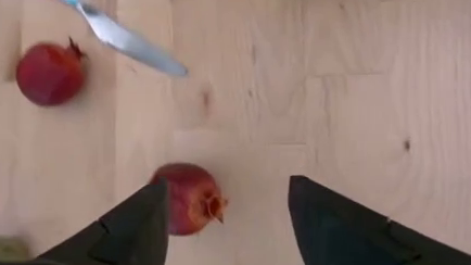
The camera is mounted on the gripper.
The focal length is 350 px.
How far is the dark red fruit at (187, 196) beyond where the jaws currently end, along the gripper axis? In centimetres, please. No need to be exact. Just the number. 8
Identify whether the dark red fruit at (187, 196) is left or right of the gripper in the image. left
